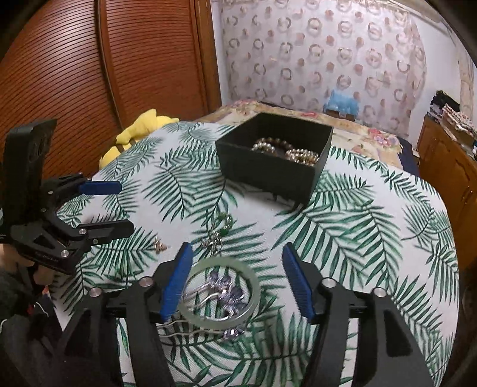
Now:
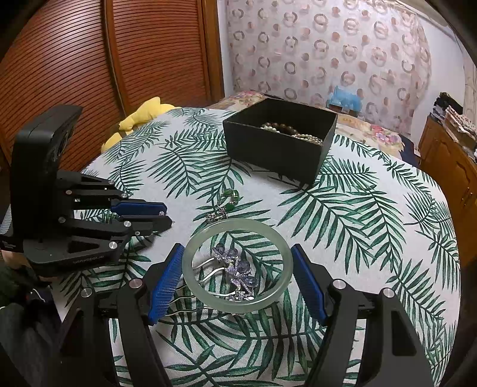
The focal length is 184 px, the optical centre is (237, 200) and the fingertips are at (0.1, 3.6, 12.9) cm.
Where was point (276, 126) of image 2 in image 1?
[270, 141]
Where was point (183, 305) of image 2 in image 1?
[180, 328]
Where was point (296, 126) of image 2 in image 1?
[291, 141]
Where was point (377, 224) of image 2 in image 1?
[373, 243]
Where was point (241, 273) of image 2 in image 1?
[235, 299]
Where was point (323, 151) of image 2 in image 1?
[318, 171]
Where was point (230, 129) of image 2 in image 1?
[223, 150]
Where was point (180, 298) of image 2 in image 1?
[177, 321]
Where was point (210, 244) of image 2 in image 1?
[205, 271]
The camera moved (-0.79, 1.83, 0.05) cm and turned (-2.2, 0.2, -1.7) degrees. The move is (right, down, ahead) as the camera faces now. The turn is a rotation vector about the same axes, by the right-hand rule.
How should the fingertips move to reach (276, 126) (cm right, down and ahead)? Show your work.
In image 1: (270, 141)
Lens distortion: small
Corrected for the turn = (270, 141) rotated by (2.2, -0.2, 1.7) degrees = (272, 134)
Parallax in y = 134 − 126 = 8 px, too small to triangulate
Estimated depth ≈ 29.8 cm
Right of the camera ≈ 6.8 cm
Down from the camera ≈ -13.1 cm
From the fingertips = (right, down, depth) − fingertips = (6.8, -13.1, 29.8) − (0.1, 3.6, 12.9) = (6.7, -16.7, 16.9) cm
Between the fingers? no
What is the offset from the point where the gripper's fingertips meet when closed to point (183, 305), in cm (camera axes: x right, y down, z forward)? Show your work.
In image 1: (180, 328)
Lens distortion: too large to triangulate
Estimated depth ≈ 12.8 cm
Right of the camera ≈ -4.4 cm
Down from the camera ≈ 8.5 cm
From the fingertips = (right, down, depth) − fingertips = (-4.4, 8.5, 12.8) − (0.1, 3.6, 12.9) = (-4.5, 4.9, -0.1) cm
Between the fingers? no
